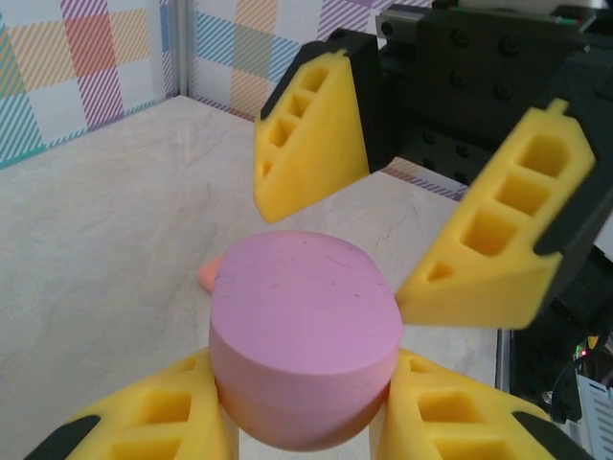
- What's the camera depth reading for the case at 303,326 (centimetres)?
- 6.8cm.
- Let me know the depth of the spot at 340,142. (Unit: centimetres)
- 15.0cm.
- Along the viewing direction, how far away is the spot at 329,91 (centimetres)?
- 13.4cm.
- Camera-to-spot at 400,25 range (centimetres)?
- 14.5cm.
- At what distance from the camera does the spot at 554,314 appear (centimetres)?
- 42.3cm.
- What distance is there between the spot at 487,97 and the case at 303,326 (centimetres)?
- 11.2cm.
